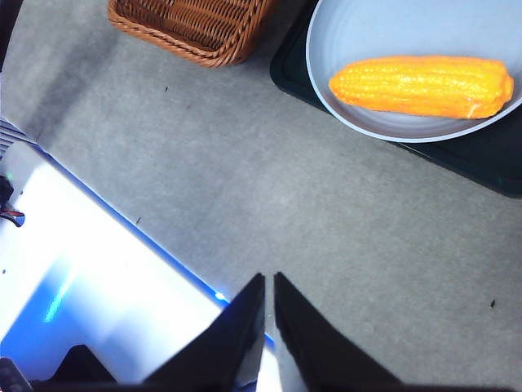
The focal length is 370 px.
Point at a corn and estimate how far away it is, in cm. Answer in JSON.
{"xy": [457, 87], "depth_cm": 26.8}
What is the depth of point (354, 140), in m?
0.341
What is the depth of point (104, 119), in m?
0.472
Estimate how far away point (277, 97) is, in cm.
38.2
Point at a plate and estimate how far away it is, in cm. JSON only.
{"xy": [348, 30], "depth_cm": 35.7}
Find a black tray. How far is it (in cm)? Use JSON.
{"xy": [486, 155], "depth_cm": 29.3}
